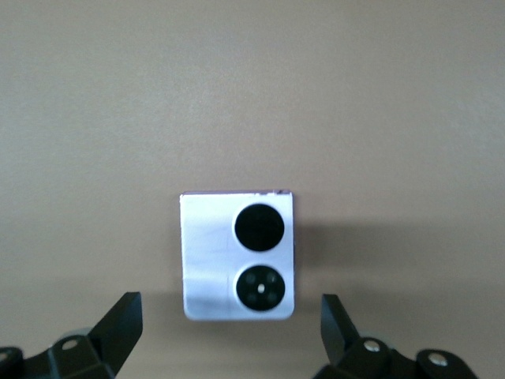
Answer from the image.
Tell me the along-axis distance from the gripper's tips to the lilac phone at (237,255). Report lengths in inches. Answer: 1.4
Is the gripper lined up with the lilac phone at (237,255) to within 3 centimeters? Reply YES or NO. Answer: YES
